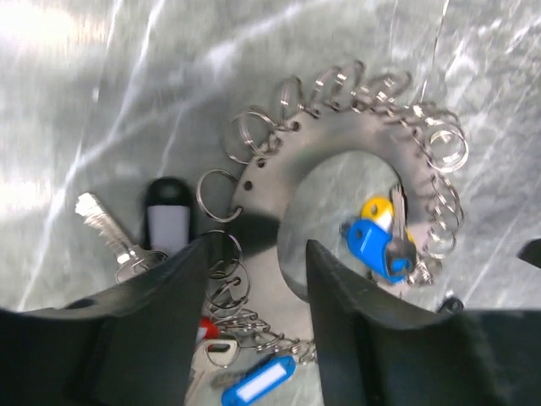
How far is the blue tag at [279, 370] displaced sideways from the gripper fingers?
Right 1.2 centimetres.
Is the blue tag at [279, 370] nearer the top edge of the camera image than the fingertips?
No.
